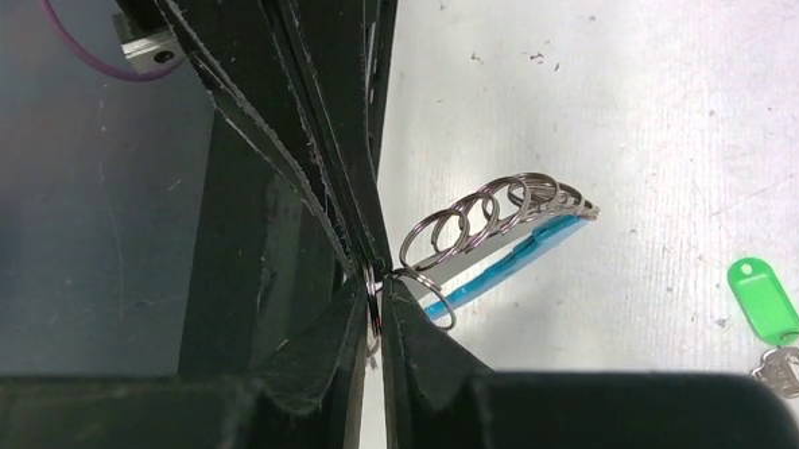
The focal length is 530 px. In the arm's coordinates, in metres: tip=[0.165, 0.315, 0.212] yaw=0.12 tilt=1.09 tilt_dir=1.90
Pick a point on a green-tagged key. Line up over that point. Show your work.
Green-tagged key: pixel (753, 281)
Spot straight below the gripper: (373, 291)
Error right in the picture ≈ 0.143 m
Error up in the picture ≈ 0.014 m
Picture right, in the arm's axes = (cos(yaw), sin(yaw)) = (cos(0.12), sin(0.12)) = (0.993, 0.120)
Picture up, in the arm's axes = (-sin(yaw), cos(yaw)) = (-0.120, 0.993)
Move = error right × picture right + error up × picture up = 0.143 × (0.993, 0.120) + 0.014 × (-0.120, 0.993) = (0.140, 0.031) m
New position = tip + move = (0.165, 0.315) + (0.140, 0.031) = (0.305, 0.346) m
Length of the move = √(0.140² + 0.031²) = 0.143 m
Already lined up (within 0.02 m)? 0.143 ≥ 0.02, so no
